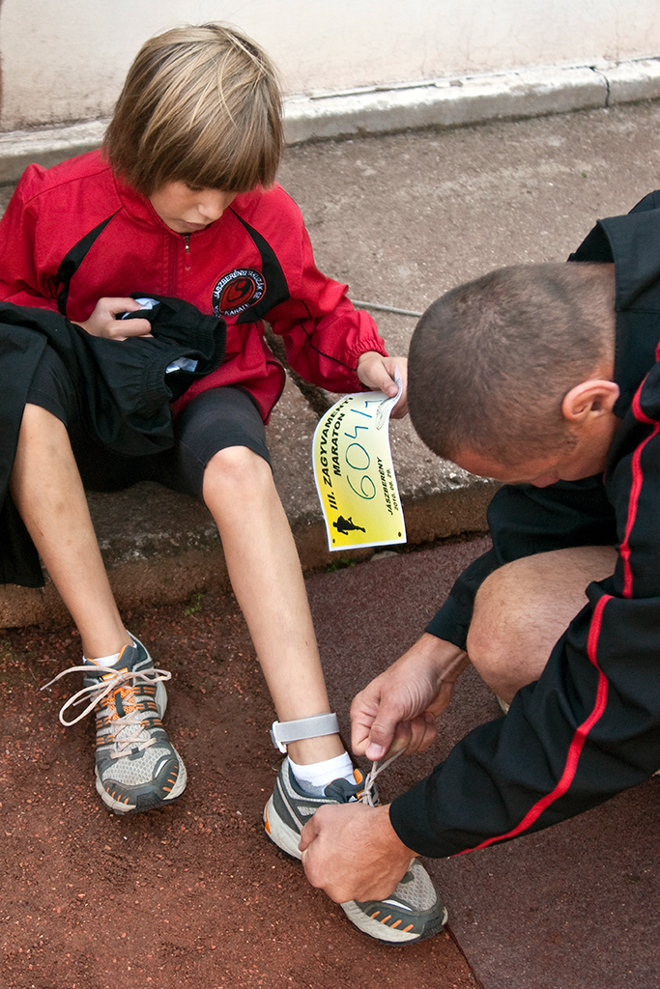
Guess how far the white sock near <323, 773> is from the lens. 1.50 m
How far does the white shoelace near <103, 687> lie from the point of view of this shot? 1.56 m
